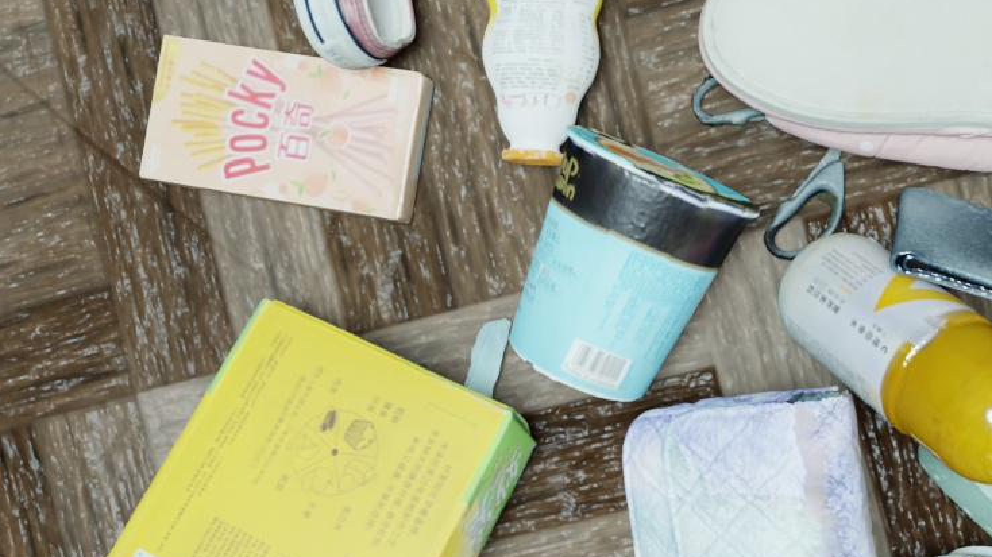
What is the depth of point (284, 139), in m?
0.69
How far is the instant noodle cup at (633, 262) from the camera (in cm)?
65.1
